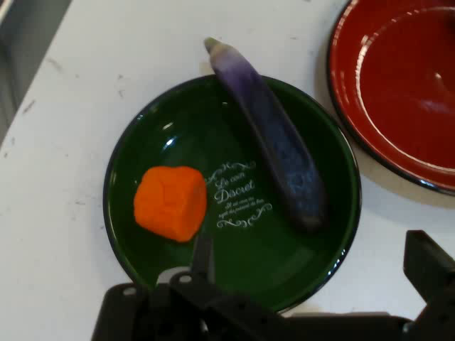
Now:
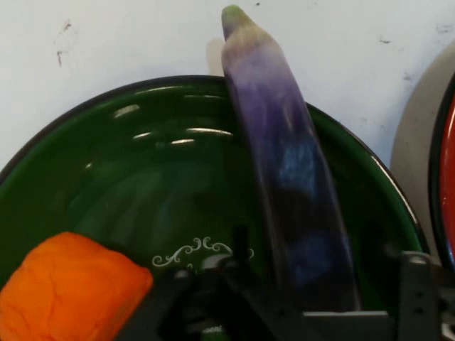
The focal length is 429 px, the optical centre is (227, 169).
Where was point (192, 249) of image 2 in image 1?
[221, 171]
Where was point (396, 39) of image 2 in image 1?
[299, 35]
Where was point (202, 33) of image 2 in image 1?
[194, 60]
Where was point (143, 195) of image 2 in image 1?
[187, 150]
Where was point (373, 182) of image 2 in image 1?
[303, 103]
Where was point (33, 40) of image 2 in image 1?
[103, 89]
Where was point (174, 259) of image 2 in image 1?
[213, 178]
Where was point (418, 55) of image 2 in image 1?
[313, 40]
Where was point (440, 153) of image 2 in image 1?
[331, 80]
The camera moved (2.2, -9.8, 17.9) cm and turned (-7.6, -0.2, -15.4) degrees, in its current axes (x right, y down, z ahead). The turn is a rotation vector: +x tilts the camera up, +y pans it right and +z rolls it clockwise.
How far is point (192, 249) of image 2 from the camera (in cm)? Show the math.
Same point in image 1: (221, 171)
Lens distortion: small
Corrected for the turn = (221, 171) rotated by (7.6, 0.2, 15.4) degrees = (230, 113)
Parallax in y = 113 − 249 = -136 px
Pixels from centre = 113 − 169 = -56 px
Depth = (focal length × move down − pixels from centre × move ahead) ÷ parallax = (429 × (-9.8) − (-56) × 17.9) ÷ (-136) = (-4204.2 − (-1002.4)) ÷ (-136) = -3201.8 ÷ (-136) = 23.5 cm
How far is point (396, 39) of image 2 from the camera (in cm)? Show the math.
Same point in image 1: (299, 35)
Lens distortion: small
Corrected for the turn = (299, 35) rotated by (7.6, 0.2, 15.4) degrees = (347, -4)
Parallax in x = 347 − 396 = -49 px
Pixels from centre = 347 − 227 = 120 px
Depth = (focal length × move right − pixels from centre × move ahead) ÷ parallax = (429 × 2.2 − 120 × 17.9) ÷ (-49) = (943.8 − 2148) ÷ (-49) = -1204.2 ÷ (-49) = 24.6 cm
